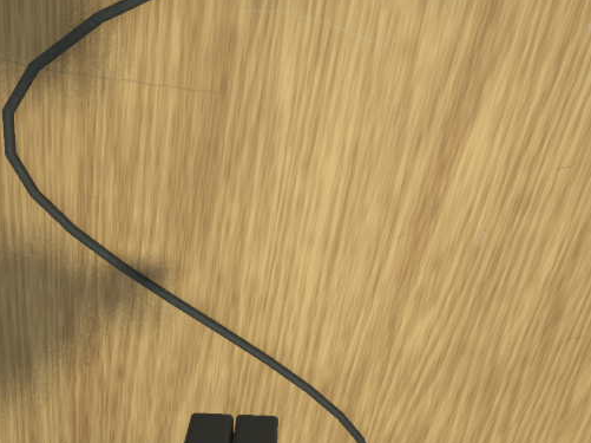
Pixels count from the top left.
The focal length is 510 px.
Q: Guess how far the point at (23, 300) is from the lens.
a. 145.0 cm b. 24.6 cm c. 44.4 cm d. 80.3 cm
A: b
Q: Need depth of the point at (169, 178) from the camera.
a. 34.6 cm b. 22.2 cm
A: b
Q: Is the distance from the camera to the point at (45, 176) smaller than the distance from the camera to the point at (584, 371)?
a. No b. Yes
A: b
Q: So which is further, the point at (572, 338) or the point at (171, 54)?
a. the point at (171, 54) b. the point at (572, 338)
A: b
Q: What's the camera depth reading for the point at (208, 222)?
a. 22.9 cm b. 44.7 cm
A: a
